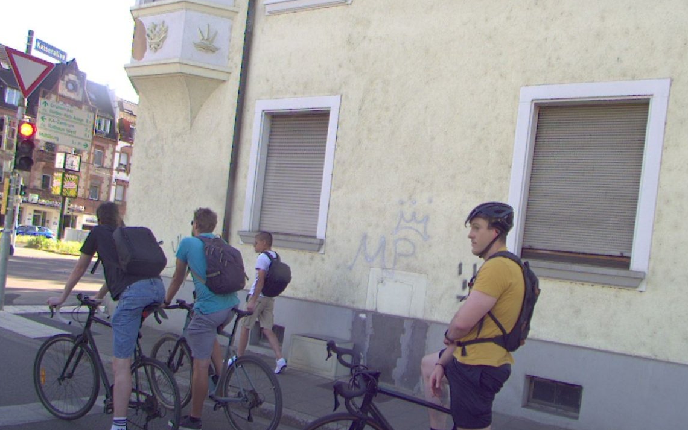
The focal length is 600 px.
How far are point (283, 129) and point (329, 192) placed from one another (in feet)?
4.65

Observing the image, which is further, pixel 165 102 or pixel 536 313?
pixel 165 102

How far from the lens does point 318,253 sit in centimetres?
819

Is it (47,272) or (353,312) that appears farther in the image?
(47,272)

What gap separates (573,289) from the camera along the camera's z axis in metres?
6.33

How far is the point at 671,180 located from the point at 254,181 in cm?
552

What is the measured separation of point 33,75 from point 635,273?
986 centimetres

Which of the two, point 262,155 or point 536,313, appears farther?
point 262,155

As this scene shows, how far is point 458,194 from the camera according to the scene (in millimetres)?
7184

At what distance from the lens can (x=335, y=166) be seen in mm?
8183

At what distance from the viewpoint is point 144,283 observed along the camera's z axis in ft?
14.2

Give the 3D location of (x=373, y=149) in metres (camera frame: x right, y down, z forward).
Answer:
(0.39, -0.81, 7.90)

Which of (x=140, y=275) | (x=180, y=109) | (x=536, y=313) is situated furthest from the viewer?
(x=180, y=109)

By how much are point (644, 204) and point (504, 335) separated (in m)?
3.68

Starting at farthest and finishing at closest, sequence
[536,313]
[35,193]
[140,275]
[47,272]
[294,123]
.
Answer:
[35,193]
[47,272]
[294,123]
[140,275]
[536,313]

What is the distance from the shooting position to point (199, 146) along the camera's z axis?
31.7 ft

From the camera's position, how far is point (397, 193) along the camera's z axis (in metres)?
7.64

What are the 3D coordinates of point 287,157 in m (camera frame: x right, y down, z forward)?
(-0.83, -0.81, 8.89)

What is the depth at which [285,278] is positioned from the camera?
283 inches

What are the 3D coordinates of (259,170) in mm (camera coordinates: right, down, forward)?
(-1246, -627, 8995)

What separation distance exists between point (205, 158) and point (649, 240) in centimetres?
651

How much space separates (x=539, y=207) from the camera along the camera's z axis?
268 inches

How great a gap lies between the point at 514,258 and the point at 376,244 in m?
4.49
